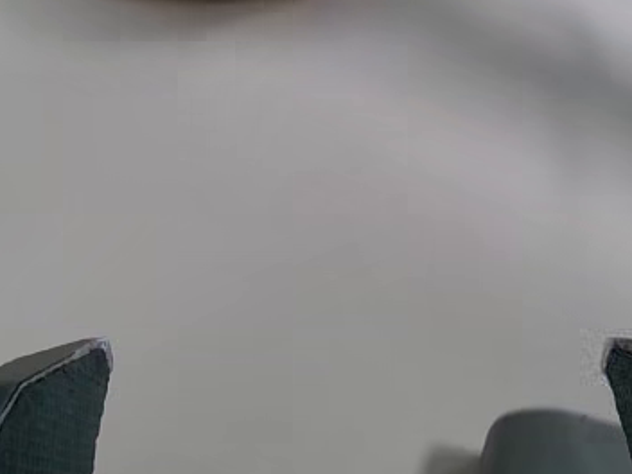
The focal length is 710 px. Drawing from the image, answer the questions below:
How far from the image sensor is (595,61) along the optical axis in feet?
1.148

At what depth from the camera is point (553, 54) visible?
1.142ft

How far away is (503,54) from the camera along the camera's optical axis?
34.1 cm

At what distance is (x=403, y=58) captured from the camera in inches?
12.80

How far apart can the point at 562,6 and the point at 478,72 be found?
0.305ft

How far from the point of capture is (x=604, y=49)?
35.9cm

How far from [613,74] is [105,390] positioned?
0.315 meters

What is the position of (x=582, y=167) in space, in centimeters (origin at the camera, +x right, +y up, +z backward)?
(10.6, 2.7, -28.9)

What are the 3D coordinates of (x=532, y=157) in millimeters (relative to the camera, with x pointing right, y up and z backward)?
(86, 31, -289)

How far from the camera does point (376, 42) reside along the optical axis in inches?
13.04

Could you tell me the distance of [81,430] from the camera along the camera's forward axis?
0.087m

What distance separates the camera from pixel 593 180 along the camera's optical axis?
0.933ft

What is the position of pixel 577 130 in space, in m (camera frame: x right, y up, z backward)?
(0.110, 0.045, -0.307)

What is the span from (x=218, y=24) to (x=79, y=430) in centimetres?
26.5

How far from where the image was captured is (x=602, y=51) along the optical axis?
358 millimetres
